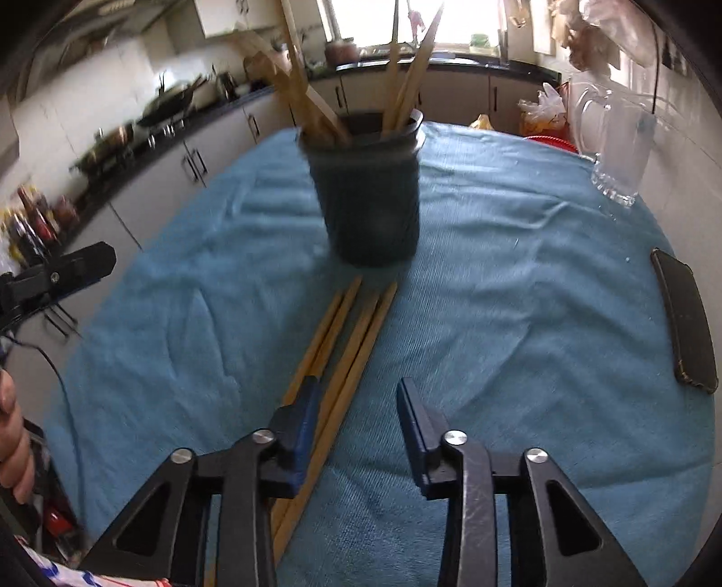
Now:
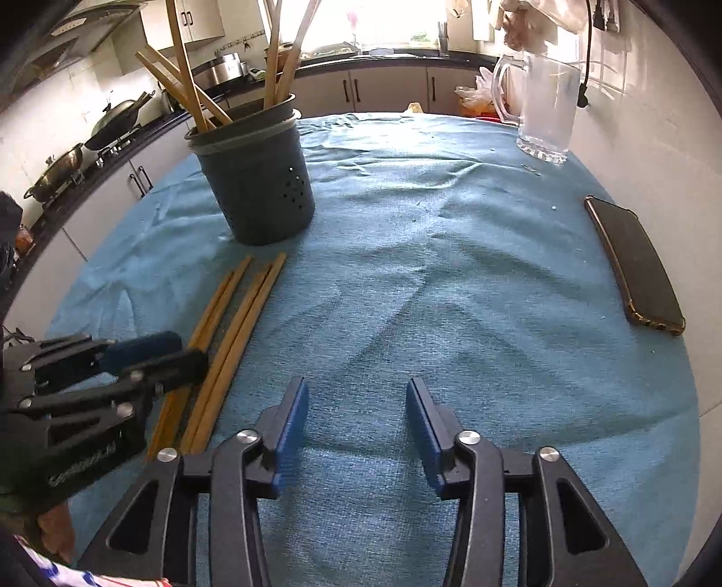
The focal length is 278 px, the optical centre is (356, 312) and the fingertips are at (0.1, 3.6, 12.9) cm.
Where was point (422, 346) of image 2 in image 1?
[525, 393]
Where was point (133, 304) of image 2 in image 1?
[211, 308]
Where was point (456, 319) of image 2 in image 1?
[552, 370]
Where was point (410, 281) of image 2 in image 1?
[516, 328]
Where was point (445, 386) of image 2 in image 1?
[541, 430]
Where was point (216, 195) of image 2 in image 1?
[324, 208]
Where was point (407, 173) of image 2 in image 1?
[503, 206]
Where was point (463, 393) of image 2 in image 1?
[553, 437]
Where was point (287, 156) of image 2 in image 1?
[408, 182]
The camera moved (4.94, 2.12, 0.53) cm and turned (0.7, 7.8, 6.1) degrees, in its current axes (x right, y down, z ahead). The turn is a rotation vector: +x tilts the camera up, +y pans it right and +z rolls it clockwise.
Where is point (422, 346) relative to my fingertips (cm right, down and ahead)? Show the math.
Same point in image 1: (525, 393)
Lens distortion: too large to triangulate
Estimated depth ≈ 13.9 cm
Right of the camera = (x − centre x) × depth ÷ focal length = (422 − 356) × 13.9 ÷ 278 = 3.3 cm
Down from the camera = (y − centre y) × depth ÷ focal length = (346 − 312) × 13.9 ÷ 278 = 1.7 cm
From the fingertips = (right, down, depth) − fingertips = (3.3, 1.7, 13.9) − (0.1, 3.6, 12.9) = (3.2, -1.9, 1.0) cm
Between the fingers? maybe
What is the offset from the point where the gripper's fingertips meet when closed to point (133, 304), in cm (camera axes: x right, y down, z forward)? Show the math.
Same point in image 1: (211, 308)
Lens distortion: too large to triangulate
Estimated depth ≈ 18.9 cm
Right of the camera ≈ -19.8 cm
Down from the camera ≈ -0.7 cm
From the fingertips = (right, down, depth) − fingertips = (-19.8, -0.7, 18.9) − (0.1, 3.6, 12.9) = (-19.9, -4.3, 6.0) cm
Between the fingers? no
